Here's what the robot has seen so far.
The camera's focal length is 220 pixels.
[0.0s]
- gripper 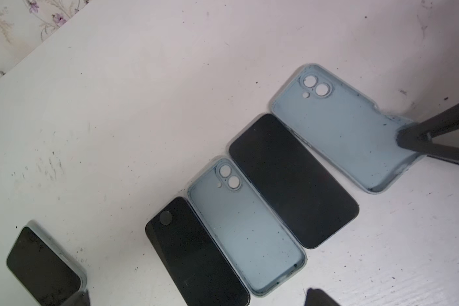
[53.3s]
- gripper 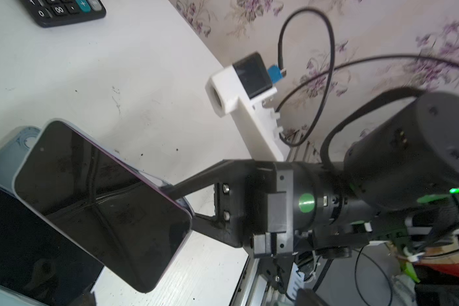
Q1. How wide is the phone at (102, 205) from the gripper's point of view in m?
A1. approximately 0.068 meters

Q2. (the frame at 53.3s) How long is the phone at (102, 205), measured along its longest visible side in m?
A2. approximately 0.133 meters

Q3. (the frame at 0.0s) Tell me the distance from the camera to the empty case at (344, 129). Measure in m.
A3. approximately 0.254 meters

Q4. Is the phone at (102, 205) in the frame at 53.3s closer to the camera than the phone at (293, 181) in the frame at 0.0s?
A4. yes

